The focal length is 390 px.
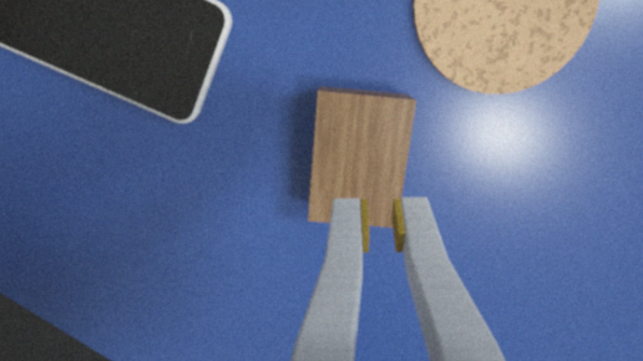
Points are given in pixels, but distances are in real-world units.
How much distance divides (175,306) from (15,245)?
4.27 inches

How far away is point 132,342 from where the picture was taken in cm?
29.0

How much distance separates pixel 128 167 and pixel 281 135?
0.096 metres

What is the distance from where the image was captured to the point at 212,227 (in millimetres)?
258

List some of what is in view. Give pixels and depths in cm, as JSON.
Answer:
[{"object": "phone", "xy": [90, 19], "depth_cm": 21.1}, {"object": "coaster", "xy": [505, 11], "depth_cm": 20.7}, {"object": "block", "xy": [360, 151], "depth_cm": 21.2}]

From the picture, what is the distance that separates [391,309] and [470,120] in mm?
140

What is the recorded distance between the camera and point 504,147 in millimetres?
236

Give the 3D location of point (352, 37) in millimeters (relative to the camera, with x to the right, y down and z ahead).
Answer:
(17, -80, 218)

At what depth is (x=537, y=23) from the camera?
0.208 m

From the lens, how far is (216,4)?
207mm

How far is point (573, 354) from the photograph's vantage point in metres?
0.285

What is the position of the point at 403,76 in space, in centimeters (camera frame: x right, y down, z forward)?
(4.7, -6.0, 22.4)

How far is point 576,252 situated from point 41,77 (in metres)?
0.349

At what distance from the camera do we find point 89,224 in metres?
0.260

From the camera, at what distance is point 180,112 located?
0.226 m
